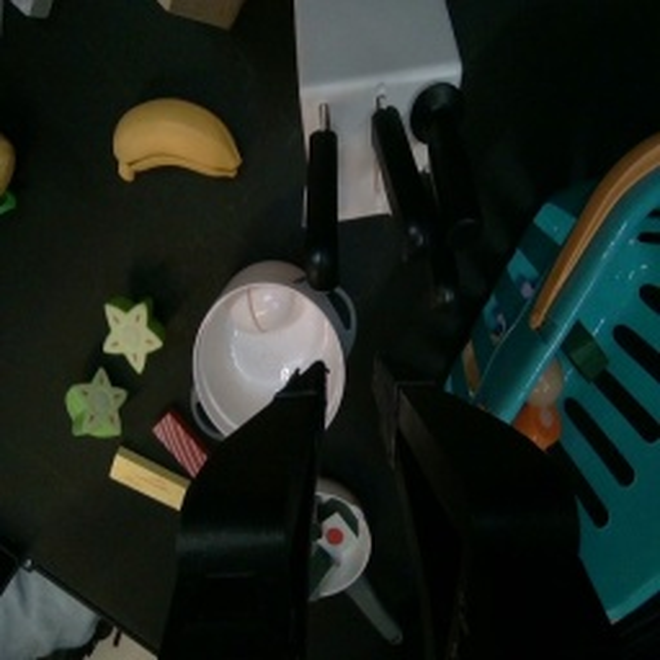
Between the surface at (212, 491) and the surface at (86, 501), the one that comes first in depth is the surface at (212, 491).
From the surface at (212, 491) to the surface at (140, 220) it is 29 cm.
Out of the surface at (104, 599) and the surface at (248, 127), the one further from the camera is the surface at (104, 599).
